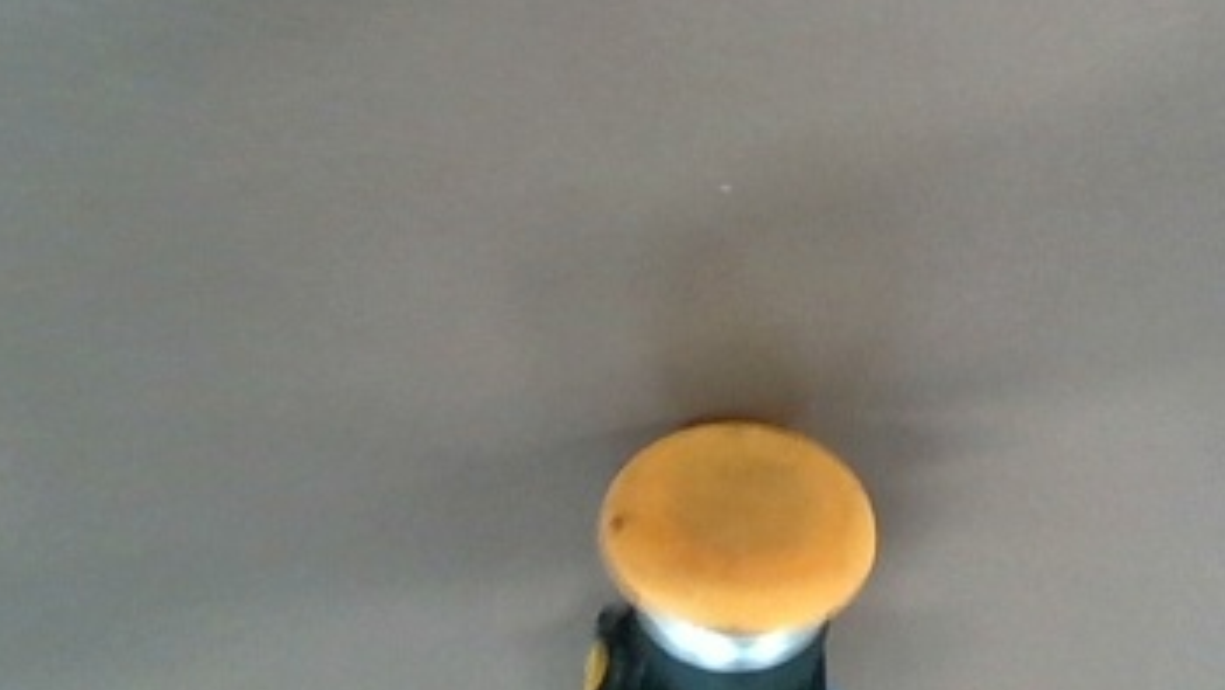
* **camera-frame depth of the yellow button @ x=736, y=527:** 19.0 cm
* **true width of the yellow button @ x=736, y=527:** 3.9 cm
